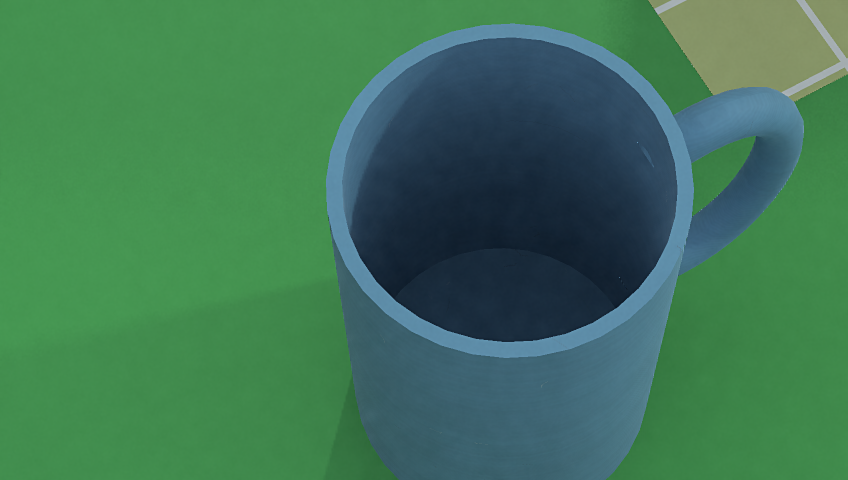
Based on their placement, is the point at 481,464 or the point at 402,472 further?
the point at 402,472

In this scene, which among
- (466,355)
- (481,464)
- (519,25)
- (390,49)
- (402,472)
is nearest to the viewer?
(466,355)

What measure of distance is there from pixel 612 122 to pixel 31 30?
0.177 metres

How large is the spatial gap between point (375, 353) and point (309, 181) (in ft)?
0.353

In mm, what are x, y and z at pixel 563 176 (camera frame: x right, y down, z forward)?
(30, -14, 449)

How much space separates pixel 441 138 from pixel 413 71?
0.116 ft

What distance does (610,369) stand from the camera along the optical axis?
396 mm

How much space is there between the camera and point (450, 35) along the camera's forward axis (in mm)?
399

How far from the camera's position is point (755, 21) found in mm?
520

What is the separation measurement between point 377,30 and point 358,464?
113mm

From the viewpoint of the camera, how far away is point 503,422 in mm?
407

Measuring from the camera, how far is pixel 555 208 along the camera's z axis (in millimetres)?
466

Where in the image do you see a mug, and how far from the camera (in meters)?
(526,245), 0.490 meters

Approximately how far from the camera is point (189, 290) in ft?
1.623

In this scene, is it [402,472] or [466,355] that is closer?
[466,355]

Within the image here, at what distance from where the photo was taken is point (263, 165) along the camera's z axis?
0.507 meters

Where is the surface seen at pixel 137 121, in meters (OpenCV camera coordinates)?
(-0.070, -0.029, 0.513)

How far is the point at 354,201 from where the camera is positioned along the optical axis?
0.412 m
